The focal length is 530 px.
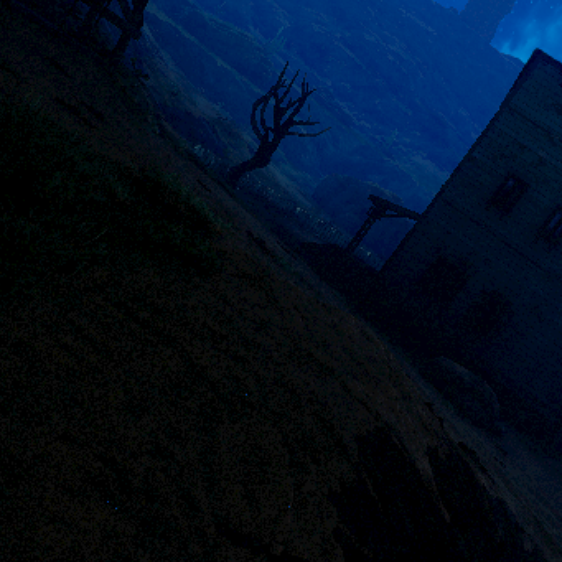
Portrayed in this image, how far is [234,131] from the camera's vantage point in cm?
3997

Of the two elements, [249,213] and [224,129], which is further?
[224,129]

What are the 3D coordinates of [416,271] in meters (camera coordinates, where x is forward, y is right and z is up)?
(19.11, 5.00, 0.44)

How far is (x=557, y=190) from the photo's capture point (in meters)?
17.6

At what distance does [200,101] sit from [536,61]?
30.0 metres

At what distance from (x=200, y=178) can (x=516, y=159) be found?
11.5m

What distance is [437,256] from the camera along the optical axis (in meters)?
18.8

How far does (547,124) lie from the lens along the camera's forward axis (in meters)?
17.4

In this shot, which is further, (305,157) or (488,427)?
(305,157)

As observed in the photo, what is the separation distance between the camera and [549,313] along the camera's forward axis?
709 inches

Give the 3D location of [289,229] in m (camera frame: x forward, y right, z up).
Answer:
(25.99, 0.45, 2.64)

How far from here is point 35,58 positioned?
960cm

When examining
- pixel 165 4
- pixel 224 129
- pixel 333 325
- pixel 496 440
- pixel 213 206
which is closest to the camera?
pixel 333 325

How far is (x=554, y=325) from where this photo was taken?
18.0 metres

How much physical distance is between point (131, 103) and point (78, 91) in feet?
11.2

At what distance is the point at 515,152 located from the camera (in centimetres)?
1780

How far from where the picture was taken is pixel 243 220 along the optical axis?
1283cm

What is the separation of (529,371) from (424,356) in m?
3.75

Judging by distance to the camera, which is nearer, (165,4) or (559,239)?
(559,239)

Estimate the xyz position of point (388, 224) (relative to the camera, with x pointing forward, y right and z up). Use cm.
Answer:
(4674, 973, 524)

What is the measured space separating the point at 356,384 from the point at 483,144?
16.9 m

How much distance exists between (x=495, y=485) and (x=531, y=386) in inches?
440

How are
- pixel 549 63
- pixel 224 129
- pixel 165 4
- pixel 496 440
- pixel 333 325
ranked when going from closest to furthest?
1. pixel 333 325
2. pixel 496 440
3. pixel 549 63
4. pixel 224 129
5. pixel 165 4
